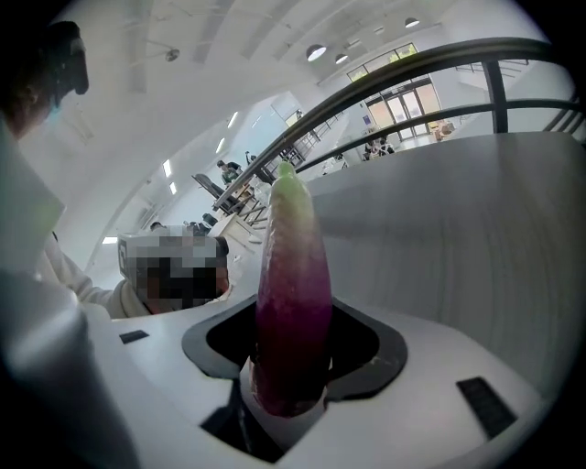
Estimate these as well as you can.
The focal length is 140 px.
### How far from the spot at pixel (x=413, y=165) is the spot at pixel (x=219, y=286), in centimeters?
52.7

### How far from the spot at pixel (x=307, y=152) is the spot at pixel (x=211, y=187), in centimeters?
332.7

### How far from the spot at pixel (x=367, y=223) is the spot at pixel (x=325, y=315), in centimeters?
27.8

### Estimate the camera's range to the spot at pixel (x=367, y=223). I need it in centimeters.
29.8

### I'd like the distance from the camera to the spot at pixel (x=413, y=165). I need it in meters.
0.295

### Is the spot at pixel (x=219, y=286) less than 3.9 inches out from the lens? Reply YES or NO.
NO.

